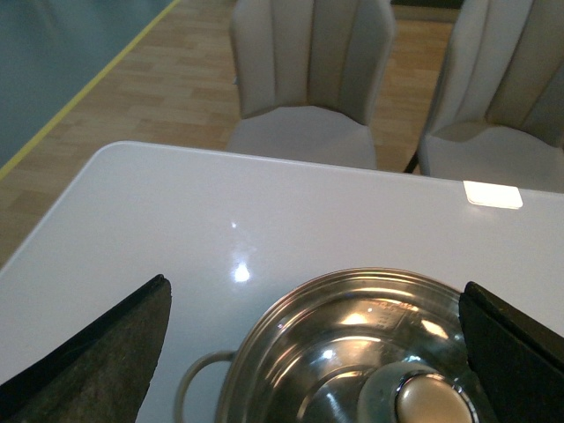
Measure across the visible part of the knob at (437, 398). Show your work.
Real span ~ 3.6 cm
Opposite edges: (397, 398), (463, 398)
Apparent span = 463 - 397 = 66 px
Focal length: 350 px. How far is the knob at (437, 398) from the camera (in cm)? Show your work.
Distance = focal length * real span / apparent span = 350 * 3.6 / 66 = 19.1 cm
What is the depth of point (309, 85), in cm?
122.8
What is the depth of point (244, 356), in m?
0.258
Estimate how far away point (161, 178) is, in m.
0.598
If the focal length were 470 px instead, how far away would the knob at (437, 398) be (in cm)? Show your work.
Distance = focal length * real span / apparent span = 470 * 3.6 / 66 = 25.6 cm
